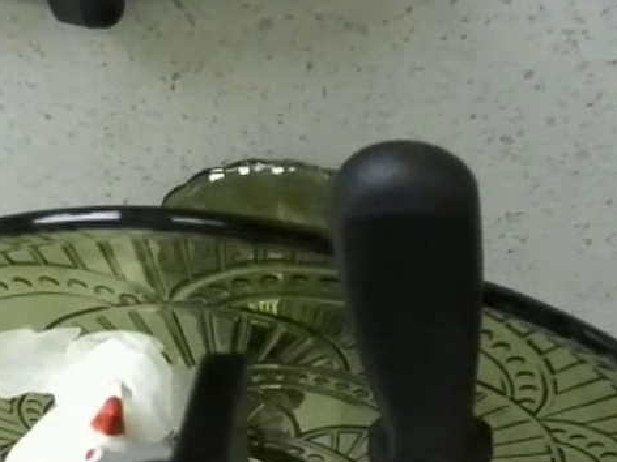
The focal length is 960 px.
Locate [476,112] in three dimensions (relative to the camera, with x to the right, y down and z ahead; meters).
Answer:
(0.059, -0.041, 0.336)

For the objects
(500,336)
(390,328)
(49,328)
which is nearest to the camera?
(390,328)

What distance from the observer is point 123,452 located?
22.2cm

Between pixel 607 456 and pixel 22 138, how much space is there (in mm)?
238

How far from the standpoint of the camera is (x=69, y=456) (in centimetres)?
22.8

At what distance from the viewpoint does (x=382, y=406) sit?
0.218 m

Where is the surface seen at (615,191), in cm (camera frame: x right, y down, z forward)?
(11.4, -1.5, 35.7)

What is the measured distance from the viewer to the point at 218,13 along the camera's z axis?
31.5 cm

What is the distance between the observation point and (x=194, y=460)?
0.121 m

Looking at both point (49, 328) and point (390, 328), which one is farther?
point (49, 328)

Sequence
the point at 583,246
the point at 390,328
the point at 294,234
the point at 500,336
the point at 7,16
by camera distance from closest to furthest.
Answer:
the point at 390,328
the point at 294,234
the point at 500,336
the point at 7,16
the point at 583,246

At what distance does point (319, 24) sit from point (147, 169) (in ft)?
0.324

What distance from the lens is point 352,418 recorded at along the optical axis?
0.284 metres

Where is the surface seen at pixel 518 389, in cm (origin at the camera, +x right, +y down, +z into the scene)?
(5.7, 4.3, 25.8)

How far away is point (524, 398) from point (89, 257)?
123 millimetres

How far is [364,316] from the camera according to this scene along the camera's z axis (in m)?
0.192

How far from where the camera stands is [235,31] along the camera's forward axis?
321 mm

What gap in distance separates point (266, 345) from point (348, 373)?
0.026 meters

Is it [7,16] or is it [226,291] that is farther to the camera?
[7,16]

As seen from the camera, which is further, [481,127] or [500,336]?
[481,127]

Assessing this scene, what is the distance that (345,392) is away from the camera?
273mm

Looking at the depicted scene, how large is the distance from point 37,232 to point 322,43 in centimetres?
13.8

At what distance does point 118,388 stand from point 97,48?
0.139m
